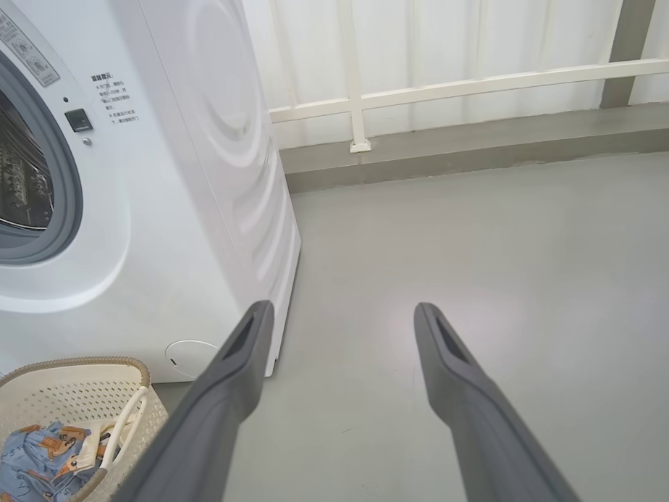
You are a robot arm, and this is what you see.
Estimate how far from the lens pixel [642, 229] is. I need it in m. Approx. 0.770 m
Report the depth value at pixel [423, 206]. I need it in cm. Approx. 100.6 cm
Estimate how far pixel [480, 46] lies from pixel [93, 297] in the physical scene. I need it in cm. Approx. 114.7 cm
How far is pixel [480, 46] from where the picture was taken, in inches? Approx. 41.1 in
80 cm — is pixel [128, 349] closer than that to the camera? Yes
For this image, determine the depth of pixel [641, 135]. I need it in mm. Approx. 1025 mm
